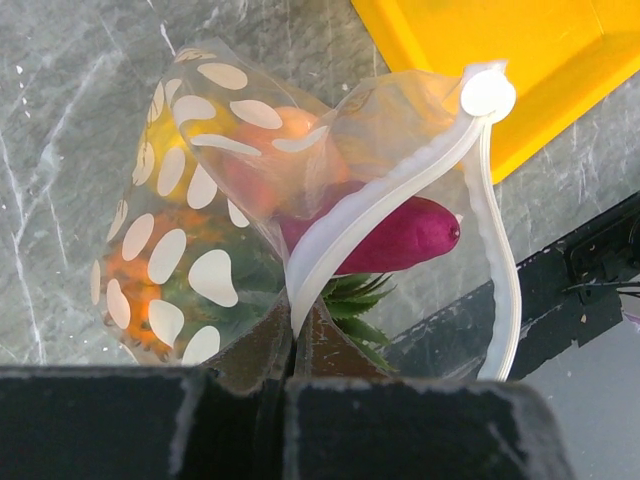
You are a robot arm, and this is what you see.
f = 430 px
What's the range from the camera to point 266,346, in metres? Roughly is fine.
0.09 metres.
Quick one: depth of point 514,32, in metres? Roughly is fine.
0.40 metres.
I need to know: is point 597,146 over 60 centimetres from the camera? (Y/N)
N.
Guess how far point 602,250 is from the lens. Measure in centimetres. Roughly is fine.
45 centimetres.
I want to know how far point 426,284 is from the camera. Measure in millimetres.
407 millimetres.
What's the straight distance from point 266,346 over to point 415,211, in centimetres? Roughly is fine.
11 centimetres.
